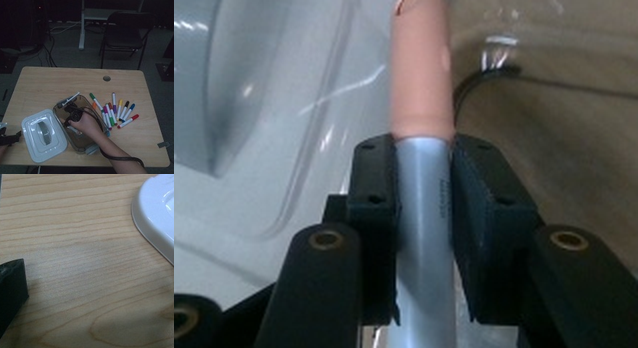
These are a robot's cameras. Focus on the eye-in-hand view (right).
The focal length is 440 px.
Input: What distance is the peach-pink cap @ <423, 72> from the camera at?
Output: Roughly 109 mm.
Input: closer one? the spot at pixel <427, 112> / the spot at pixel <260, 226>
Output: The spot at pixel <427, 112>.
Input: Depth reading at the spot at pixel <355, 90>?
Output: Roughly 176 mm.
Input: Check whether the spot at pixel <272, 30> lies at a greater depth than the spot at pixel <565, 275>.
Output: Yes.
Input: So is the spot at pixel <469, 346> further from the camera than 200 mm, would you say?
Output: No.
